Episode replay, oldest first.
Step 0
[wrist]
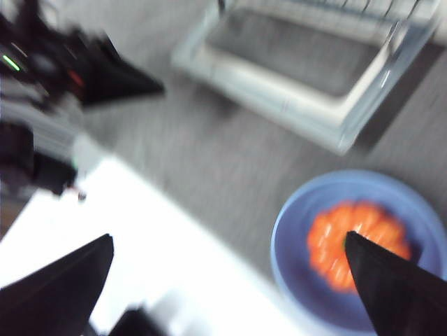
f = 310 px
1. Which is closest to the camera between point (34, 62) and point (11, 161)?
Point (34, 62), I think.
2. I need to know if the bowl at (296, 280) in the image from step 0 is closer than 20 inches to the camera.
yes
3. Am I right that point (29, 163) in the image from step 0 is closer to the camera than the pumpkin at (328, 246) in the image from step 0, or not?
no
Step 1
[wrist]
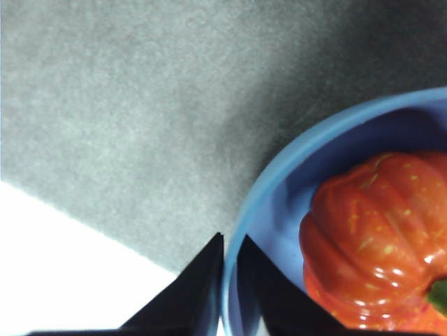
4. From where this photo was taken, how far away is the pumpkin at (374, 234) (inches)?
About 3.6 inches from the camera.
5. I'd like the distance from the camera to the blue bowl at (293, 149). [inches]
Roughly 3.6 inches from the viewpoint.
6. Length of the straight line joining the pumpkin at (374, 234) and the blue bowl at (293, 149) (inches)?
It's about 1.3 inches.
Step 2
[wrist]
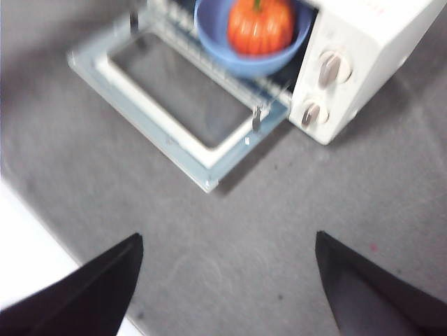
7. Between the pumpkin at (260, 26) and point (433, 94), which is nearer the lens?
The pumpkin at (260, 26) is in front.
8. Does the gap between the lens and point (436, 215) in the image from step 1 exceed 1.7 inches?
yes
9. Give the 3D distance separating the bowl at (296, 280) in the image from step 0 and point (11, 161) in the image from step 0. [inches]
Around 15.0 inches, point to point.
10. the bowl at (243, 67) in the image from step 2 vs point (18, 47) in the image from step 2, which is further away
Probably point (18, 47) in the image from step 2.
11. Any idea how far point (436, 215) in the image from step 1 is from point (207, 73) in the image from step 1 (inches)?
About 3.8 inches apart.
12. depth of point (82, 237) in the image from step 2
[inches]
It's roughly 15.4 inches from the lens.
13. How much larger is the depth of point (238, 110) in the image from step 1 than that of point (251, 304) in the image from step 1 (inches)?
It's 1.8 inches farther away.
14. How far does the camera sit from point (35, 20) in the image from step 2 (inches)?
Estimated at 21.5 inches.
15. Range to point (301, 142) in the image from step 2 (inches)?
17.8 inches, roughly.
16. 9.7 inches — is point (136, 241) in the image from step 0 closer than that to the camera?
no
